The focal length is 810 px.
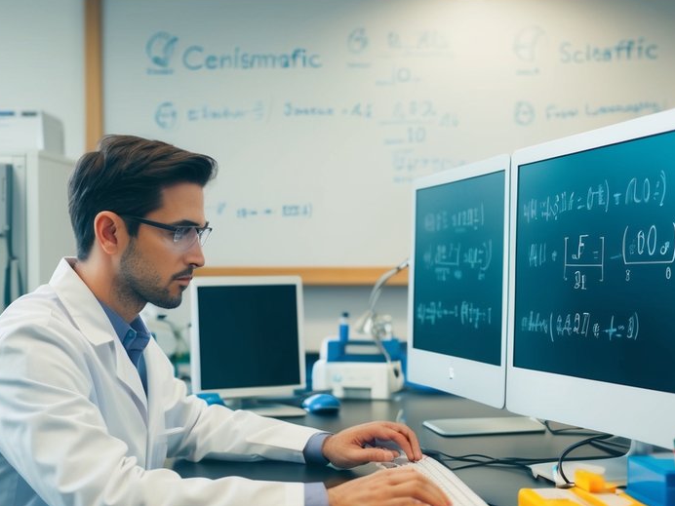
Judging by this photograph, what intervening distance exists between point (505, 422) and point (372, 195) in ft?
5.37

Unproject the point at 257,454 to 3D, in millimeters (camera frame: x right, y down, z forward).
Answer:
(-138, 349, 1409)

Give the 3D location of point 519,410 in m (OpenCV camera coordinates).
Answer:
(0.31, 0.27, 1.34)

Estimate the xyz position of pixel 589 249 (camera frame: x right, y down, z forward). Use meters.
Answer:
(0.38, -0.01, 1.19)

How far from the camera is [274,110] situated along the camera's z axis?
322 centimetres

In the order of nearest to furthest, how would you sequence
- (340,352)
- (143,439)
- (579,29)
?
1. (143,439)
2. (340,352)
3. (579,29)

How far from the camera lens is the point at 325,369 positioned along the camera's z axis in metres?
2.24

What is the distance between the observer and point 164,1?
128 inches

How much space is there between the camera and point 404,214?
3186mm

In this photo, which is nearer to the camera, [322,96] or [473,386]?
[473,386]

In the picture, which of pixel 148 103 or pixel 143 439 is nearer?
pixel 143 439

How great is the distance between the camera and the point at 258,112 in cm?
322

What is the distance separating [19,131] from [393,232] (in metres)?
1.35

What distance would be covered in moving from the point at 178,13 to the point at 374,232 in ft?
3.71

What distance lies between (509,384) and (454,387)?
23 centimetres

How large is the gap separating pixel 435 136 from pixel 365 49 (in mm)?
431

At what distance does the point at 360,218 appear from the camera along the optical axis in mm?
3189

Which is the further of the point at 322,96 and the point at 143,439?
the point at 322,96

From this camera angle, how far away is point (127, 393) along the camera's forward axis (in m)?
1.31

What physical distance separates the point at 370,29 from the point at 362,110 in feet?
1.03

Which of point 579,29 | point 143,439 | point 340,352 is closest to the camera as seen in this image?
point 143,439

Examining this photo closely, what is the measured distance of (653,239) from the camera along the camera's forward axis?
1.06 meters

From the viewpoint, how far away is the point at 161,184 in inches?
54.6
